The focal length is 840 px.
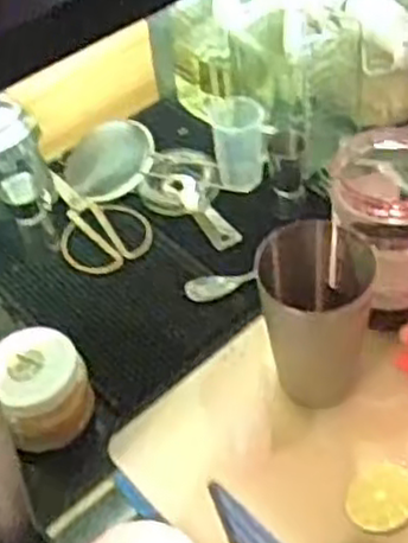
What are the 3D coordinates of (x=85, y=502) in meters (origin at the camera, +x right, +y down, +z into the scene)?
(-0.131, 0.256, 0.982)

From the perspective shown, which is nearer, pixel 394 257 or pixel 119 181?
pixel 394 257

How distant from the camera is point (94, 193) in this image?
86.4 centimetres

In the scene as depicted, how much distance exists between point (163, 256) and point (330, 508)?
28.4cm

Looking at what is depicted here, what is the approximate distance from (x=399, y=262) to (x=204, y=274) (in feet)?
0.70

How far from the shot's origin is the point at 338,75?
2.679ft

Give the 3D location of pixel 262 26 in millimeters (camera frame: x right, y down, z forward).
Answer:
(56, -233, 775)

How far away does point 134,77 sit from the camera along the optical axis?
97.4 cm

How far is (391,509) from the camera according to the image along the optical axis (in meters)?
0.58

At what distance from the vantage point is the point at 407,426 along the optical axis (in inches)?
25.44

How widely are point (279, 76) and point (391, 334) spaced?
298 millimetres

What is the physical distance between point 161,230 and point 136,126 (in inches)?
4.91

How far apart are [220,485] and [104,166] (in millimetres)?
369

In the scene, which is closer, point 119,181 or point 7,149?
point 7,149

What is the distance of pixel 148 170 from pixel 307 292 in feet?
1.11

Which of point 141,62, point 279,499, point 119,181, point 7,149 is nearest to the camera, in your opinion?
point 279,499

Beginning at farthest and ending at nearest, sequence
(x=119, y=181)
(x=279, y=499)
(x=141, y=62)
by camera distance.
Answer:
(x=141, y=62) → (x=119, y=181) → (x=279, y=499)

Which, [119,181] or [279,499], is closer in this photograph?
[279,499]

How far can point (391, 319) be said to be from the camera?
2.292 feet

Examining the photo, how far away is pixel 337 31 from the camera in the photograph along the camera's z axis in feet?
2.62

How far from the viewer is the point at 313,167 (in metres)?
0.86

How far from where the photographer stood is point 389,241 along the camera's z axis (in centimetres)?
62.4

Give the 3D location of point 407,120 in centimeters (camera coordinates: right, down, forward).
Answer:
(22.0, -16.3, 88.4)
